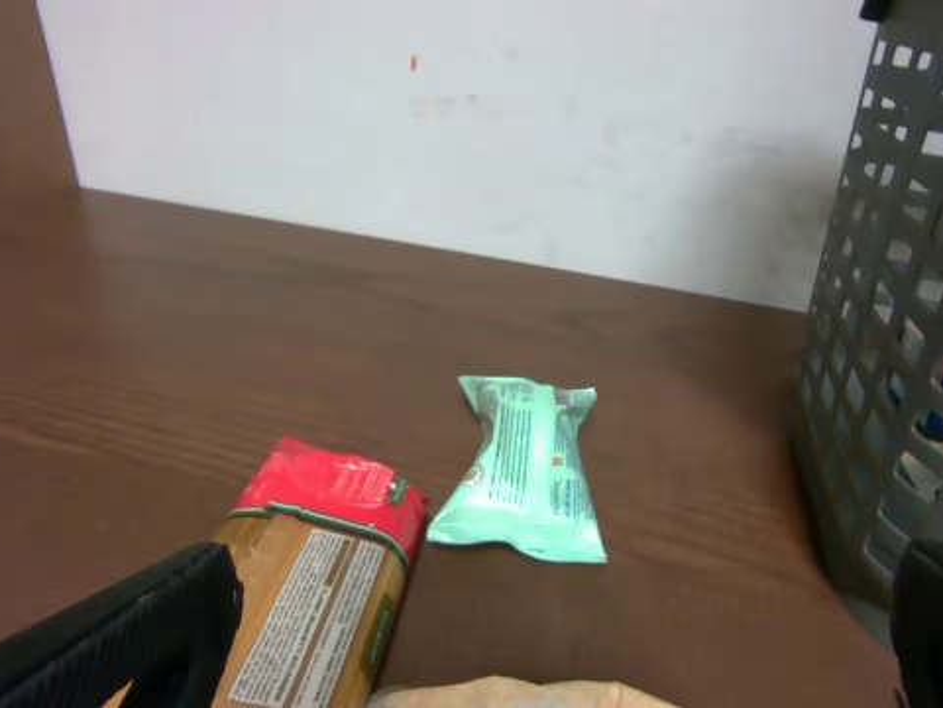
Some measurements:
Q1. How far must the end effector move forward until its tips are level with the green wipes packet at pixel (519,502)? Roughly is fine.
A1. approx. 18 centimetres

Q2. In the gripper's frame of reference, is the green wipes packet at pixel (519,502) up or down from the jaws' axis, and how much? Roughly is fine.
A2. down 13 centimetres

